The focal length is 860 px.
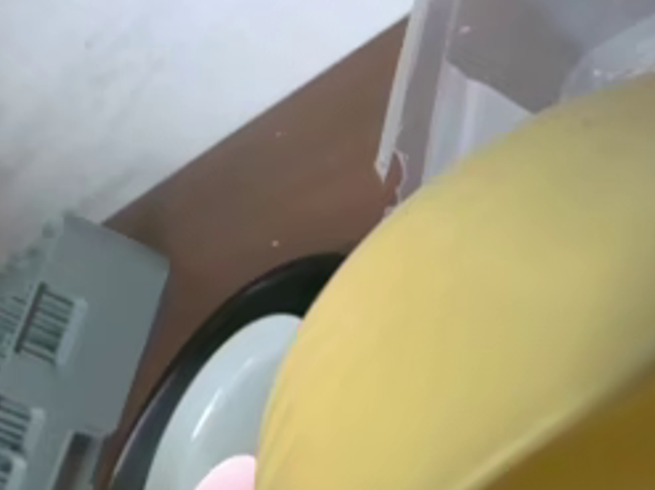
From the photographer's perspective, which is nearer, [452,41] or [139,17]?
[452,41]

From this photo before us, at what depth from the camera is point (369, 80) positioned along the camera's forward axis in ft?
1.950

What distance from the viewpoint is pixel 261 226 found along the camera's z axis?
2.060 ft

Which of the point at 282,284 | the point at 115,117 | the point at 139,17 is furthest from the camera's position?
the point at 115,117

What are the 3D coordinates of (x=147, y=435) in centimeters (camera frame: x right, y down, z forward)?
(-12.7, 13.4, 59.2)

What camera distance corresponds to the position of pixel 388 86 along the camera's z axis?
0.570 metres

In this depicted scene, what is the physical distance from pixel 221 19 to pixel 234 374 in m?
0.274

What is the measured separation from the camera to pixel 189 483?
51.8 centimetres

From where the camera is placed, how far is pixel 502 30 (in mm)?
350

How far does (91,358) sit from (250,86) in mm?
254

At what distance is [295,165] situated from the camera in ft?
2.064

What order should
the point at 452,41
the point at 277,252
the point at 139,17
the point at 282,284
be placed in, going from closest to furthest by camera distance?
the point at 452,41, the point at 282,284, the point at 277,252, the point at 139,17

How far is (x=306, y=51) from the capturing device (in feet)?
2.127

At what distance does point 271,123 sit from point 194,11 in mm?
110

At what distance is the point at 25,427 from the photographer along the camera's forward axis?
63.4cm

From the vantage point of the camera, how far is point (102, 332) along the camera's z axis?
685 mm

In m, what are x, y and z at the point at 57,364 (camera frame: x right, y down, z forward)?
(-0.212, 0.093, 0.655)

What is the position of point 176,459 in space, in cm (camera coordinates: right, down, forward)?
(-9.5, 13.5, 53.0)

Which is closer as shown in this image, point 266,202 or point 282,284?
point 282,284

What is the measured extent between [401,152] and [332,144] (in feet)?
0.948

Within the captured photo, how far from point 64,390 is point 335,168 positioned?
276 millimetres

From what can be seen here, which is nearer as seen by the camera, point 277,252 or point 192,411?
point 192,411

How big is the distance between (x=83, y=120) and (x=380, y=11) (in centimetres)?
34.2
